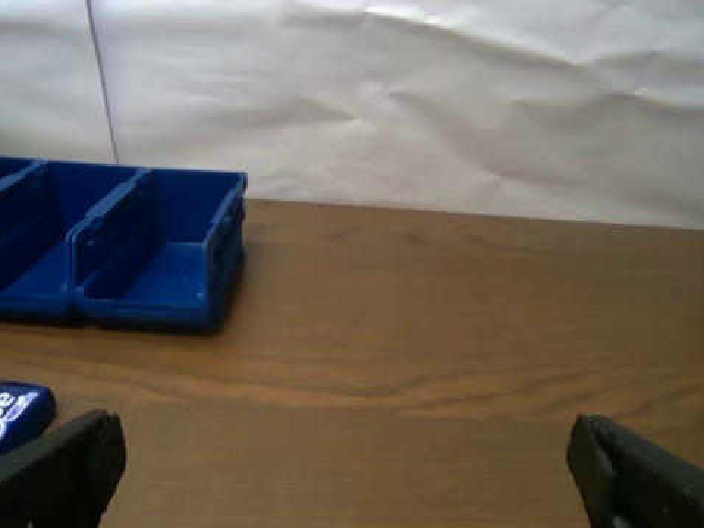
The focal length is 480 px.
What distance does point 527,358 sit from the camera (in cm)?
36.2

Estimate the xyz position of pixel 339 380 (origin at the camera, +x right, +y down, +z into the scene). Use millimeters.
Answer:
(-9, 81, 332)

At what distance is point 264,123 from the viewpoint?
0.548 m

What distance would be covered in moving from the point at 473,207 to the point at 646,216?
214 mm

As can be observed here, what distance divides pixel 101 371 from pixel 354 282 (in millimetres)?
217

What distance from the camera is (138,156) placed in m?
0.571

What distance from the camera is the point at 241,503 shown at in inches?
9.84

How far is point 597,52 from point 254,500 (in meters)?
0.528

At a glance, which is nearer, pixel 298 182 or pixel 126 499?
pixel 126 499

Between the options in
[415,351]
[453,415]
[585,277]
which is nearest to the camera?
[453,415]

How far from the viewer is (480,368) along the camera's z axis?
35.0 cm

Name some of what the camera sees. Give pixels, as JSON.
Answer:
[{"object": "tray", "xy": [165, 301]}]

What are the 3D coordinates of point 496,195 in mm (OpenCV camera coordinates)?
(176, -83, 585)

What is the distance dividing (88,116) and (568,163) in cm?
55.7

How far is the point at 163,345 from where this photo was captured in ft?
1.170

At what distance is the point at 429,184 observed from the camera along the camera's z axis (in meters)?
0.580

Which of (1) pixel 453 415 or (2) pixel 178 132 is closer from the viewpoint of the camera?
(1) pixel 453 415

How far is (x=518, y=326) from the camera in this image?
398 millimetres
